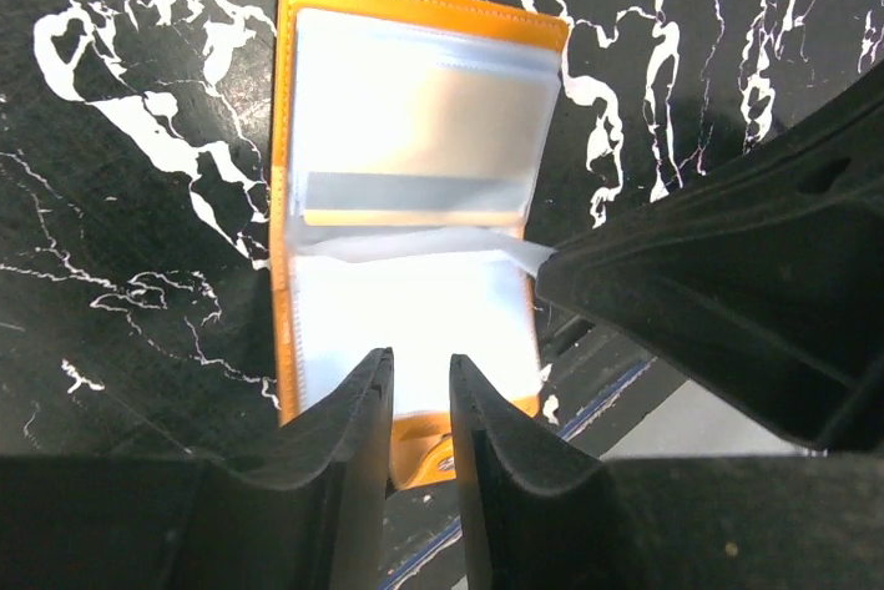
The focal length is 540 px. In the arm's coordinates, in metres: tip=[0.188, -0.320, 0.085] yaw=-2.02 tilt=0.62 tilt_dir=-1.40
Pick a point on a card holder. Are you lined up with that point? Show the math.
Card holder: at (415, 77)
Going straight down, the gripper lands at: (349, 286)
Error right in the image ≈ 0.032 m
Error up in the image ≈ 0.063 m
Image right, in the arm's axes = (cos(yaw), sin(yaw)) = (cos(-2.02), sin(-2.02)) = (-0.434, -0.901)
Image up, in the arm's axes = (-sin(yaw), cos(yaw)) = (0.901, -0.434)
Move = error right · image right + error up · image up = 0.032 · (-0.434, -0.901) + 0.063 · (0.901, -0.434) = (0.043, -0.056) m
Target = tip + move = (0.188, -0.320) + (0.043, -0.056) = (0.231, -0.376) m
Length of the move = √(0.043² + (-0.056)²) = 0.071 m
Lined up (within 0.02 m)? 0.071 ≥ 0.02, so no
